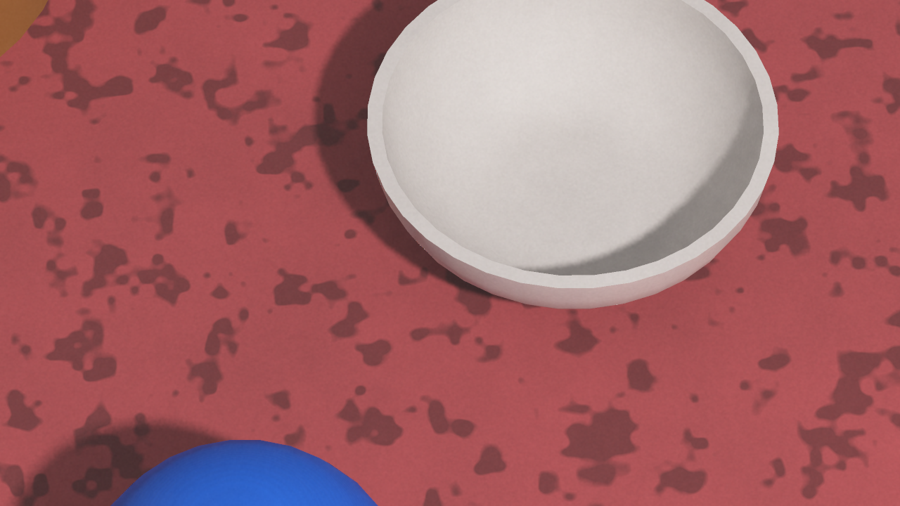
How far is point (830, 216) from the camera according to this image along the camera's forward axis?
0.775 meters

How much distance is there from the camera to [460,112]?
78.1 cm

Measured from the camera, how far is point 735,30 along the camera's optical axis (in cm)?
76.7

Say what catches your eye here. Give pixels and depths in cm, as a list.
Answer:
- bowl (572, 143): 78.2 cm

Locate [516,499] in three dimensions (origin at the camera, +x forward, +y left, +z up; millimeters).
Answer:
(737, -13, -48)

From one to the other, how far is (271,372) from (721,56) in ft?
0.369

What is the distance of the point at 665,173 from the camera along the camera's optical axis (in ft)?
2.549

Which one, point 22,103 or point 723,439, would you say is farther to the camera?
point 22,103

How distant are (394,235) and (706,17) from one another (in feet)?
0.254

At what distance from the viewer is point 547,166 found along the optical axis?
2.553ft

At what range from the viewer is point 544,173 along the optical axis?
777 mm

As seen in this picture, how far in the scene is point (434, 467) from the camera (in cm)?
74.1

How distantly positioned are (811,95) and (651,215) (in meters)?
0.048

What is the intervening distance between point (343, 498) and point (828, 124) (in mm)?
166

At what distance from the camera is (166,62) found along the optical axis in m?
0.800

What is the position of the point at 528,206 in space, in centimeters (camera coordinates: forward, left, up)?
(77.2, -1.6, 0.9)
